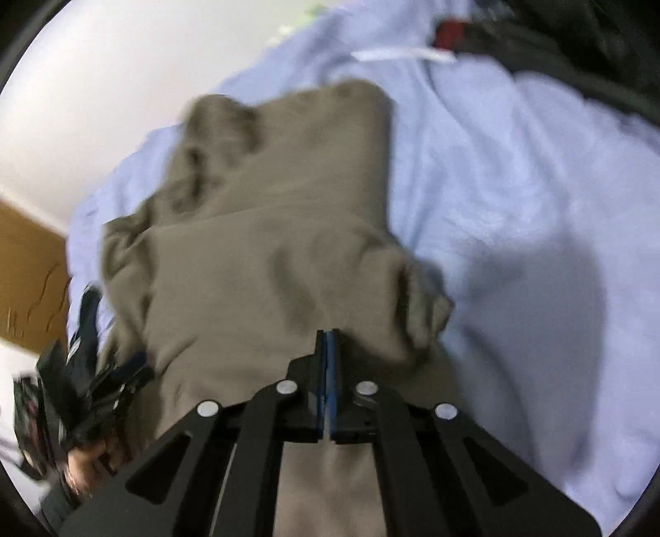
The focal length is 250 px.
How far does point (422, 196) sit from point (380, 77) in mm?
189

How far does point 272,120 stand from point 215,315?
0.196 metres

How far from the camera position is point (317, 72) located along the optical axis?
27.3 cm

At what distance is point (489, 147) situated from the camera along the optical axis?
0.132 m

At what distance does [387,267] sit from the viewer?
0.130 meters

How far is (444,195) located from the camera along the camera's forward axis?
0.139m

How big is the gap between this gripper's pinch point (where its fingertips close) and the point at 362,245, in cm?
5.7

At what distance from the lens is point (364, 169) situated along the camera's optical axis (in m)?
0.168

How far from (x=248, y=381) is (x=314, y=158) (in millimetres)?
171

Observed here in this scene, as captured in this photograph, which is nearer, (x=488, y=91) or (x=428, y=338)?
(x=428, y=338)

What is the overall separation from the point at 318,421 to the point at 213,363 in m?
0.133

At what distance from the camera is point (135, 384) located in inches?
7.98

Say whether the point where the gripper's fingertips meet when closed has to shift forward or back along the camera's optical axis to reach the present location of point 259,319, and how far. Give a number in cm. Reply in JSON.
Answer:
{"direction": "forward", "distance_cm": 3.0}

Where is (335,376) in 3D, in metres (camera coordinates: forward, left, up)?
(0.086, -0.002, -0.036)

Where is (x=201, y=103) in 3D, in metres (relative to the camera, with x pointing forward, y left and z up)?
(0.243, 0.169, 0.225)

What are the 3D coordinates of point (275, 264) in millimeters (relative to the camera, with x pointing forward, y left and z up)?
(160, 35, 7)

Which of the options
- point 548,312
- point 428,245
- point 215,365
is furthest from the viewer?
point 215,365

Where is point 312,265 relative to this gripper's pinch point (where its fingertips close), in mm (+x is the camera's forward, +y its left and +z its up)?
(21, 12, 43)

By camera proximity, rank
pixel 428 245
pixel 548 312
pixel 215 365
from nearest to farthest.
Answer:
1. pixel 548 312
2. pixel 428 245
3. pixel 215 365

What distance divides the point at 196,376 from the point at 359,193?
0.185m

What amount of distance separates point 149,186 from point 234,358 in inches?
19.20

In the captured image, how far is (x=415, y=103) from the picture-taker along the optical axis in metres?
0.183

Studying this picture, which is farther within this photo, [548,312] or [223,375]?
[223,375]

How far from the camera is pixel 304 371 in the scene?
9.1 centimetres

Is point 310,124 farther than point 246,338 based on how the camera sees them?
Yes

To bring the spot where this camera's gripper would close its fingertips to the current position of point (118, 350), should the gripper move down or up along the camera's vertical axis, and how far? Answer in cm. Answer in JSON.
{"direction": "down", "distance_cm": 6.5}

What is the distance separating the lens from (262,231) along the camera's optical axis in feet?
0.564
